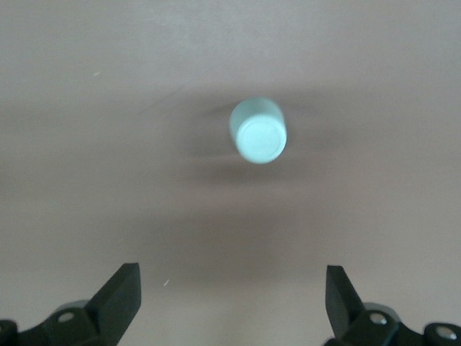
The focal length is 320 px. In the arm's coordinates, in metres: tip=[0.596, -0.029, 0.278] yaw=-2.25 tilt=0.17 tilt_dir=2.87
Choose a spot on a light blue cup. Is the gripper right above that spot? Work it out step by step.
Light blue cup: pixel (258, 128)
Spot straight below the gripper: (233, 145)
Gap right in the image ≈ 0.028 m
Gap up in the image ≈ 0.040 m
Image right, in the arm's axes = (cos(yaw), sin(yaw)) = (cos(-2.25), sin(-2.25)) = (-0.628, -0.778)
Image up, in the arm's axes = (-sin(yaw), cos(yaw)) = (0.778, -0.628)
Move = gap right × image right + gap up × image up = 0.028 × (-0.628, -0.778) + 0.040 × (0.778, -0.628) = (0.014, -0.047) m
Target = tip + move = (0.596, -0.029) + (0.014, -0.047) = (0.610, -0.076) m
Distance to move = √(0.014² + (-0.047)²) = 0.049 m
Lined up (within 0.02 m)? 0.049 ≥ 0.02, so no
